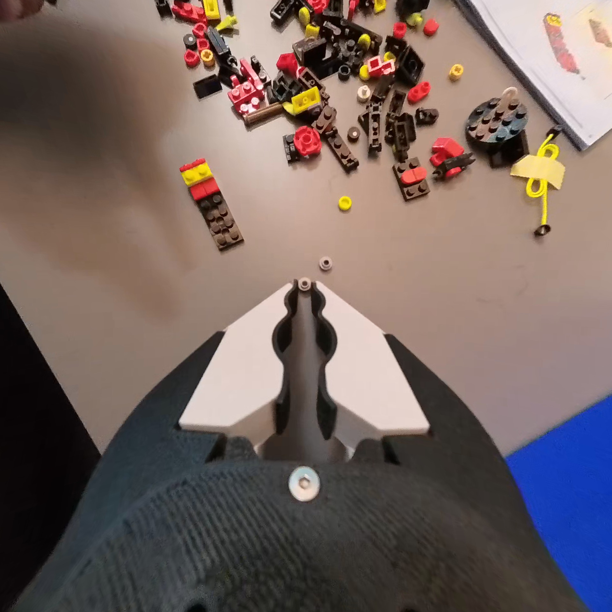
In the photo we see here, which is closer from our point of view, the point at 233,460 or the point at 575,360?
the point at 233,460

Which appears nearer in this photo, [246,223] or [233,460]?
[233,460]

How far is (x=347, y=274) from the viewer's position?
0.524 feet

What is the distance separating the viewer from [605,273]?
16.5 cm

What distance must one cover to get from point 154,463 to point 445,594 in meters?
0.058

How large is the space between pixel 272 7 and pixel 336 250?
158mm

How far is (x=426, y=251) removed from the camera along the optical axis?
0.162 meters

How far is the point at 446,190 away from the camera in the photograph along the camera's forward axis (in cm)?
16.5

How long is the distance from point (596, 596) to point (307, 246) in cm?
18.0

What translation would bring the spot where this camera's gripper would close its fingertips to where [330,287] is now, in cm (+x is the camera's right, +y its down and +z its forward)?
(1.5, 0.3, 0.6)

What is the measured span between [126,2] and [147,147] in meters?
0.097

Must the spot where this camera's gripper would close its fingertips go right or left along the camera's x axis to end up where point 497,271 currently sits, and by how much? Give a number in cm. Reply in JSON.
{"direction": "right", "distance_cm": 12.2}

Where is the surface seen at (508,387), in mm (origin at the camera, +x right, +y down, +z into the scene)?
(125, 50, 158)

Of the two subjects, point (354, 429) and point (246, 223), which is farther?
point (246, 223)

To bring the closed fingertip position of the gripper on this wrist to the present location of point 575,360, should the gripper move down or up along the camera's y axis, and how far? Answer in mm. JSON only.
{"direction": "down", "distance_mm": 48}

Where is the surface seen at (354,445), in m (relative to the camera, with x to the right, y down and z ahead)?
(0.014, 0.039, 0.072)

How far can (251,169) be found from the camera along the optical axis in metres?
0.161

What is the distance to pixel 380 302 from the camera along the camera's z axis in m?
0.159

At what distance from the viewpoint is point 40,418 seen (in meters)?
0.142

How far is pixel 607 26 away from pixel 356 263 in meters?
0.237

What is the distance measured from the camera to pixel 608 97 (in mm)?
170

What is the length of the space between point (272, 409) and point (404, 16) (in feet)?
0.828

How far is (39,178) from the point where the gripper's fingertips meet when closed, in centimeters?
17.2

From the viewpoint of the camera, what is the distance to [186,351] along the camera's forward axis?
0.501ft

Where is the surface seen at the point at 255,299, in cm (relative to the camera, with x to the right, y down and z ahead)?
(-3.1, -0.4, 15.6)
